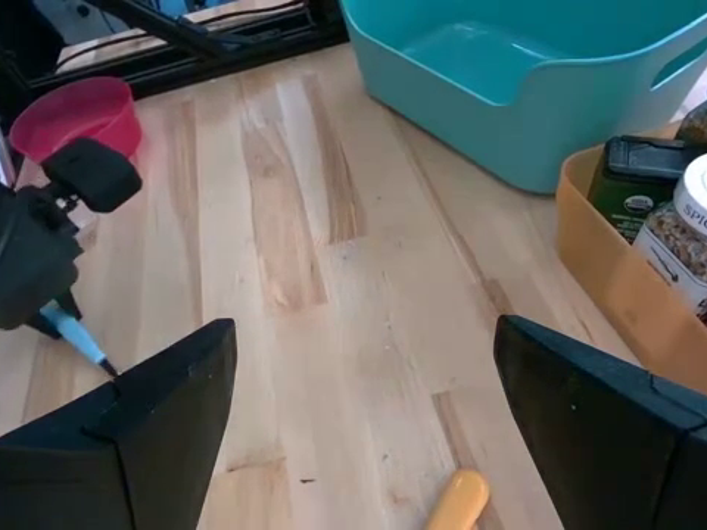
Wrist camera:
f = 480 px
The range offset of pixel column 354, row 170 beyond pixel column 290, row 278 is 0.06 metres.
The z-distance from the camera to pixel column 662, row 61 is 0.27 metres.
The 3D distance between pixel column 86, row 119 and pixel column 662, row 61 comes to 0.50 metres.
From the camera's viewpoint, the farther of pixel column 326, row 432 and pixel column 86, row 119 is pixel column 86, row 119.
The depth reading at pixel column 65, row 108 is 0.48 metres.
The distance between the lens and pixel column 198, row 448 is 0.08 metres.
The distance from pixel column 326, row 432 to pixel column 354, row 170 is 0.22 metres.
